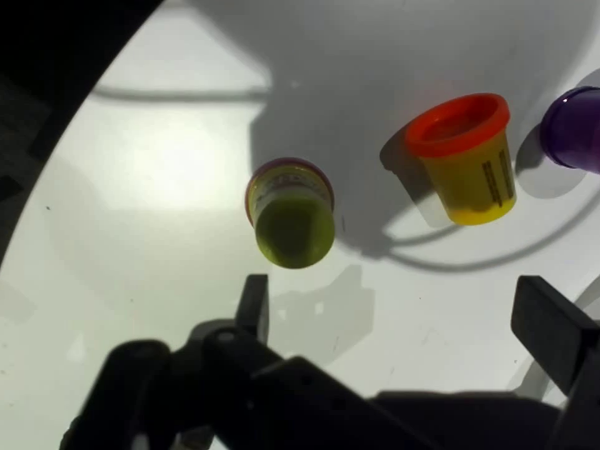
In this picture, how far from the camera is point (266, 20)?
[A] 406 mm [B] 1202 mm [C] 236 mm [D] 698 mm
=> C
Depth-wise, point (178, 250) or point (440, 155): which comes first?
[A] point (178, 250) [B] point (440, 155)
=> B
Tell me the distance between point (391, 95) and point (566, 220).
[A] 235 mm [B] 141 mm
=> B
Distance of point (566, 220) from the lens?
[A] 564 mm [B] 1104 mm [C] 289 mm
=> C
Estimate the distance that separates point (548, 115) and point (178, 250).
[A] 414 mm [B] 229 mm
=> B
How far away does point (548, 115) sit from the point where this was shot?
[A] 502 mm [B] 262 mm [C] 136 mm [D] 71 mm
=> B
